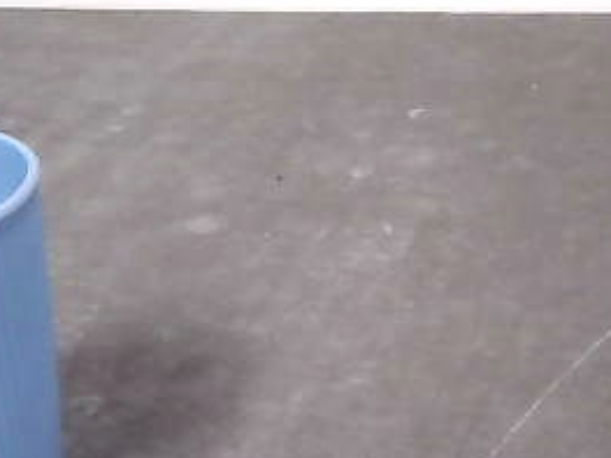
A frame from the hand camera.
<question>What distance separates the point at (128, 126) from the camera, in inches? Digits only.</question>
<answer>23.4</answer>
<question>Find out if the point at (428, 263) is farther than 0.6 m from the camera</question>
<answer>No</answer>
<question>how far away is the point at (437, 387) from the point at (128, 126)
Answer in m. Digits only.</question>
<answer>0.296</answer>
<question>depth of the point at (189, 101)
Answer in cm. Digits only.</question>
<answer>62.2</answer>
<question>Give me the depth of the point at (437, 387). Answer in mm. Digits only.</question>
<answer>361</answer>
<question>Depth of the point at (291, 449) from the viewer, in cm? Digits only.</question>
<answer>33.7</answer>
